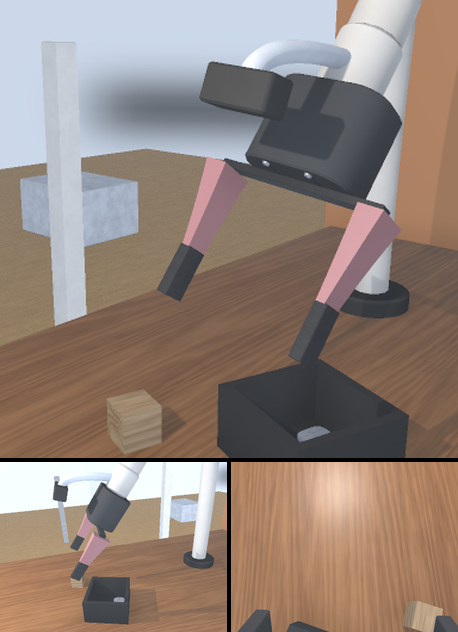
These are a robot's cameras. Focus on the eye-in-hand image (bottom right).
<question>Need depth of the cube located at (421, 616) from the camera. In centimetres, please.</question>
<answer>21.5 centimetres.</answer>
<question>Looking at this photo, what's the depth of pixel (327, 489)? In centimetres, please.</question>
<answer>29.3 centimetres.</answer>
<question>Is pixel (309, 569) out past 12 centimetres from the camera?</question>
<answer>Yes.</answer>
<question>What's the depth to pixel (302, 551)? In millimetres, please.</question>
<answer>262 millimetres.</answer>
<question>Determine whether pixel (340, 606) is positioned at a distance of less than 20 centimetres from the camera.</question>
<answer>No.</answer>
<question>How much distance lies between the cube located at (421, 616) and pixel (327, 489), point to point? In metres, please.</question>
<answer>0.213 metres.</answer>
